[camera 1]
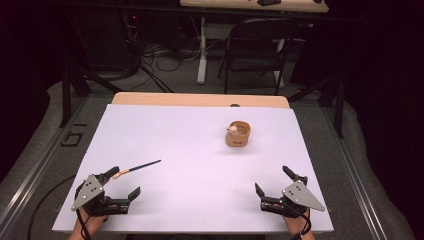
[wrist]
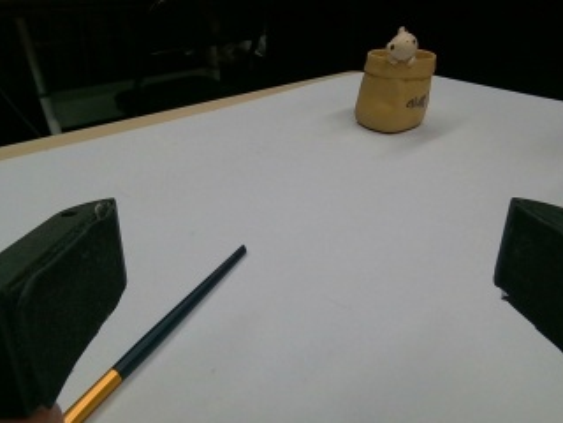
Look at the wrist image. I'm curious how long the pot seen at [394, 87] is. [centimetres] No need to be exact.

I make the pot seen at [394, 87] about 10 cm.

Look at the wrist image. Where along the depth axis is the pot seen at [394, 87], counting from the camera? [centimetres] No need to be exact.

Estimated at 40 cm.

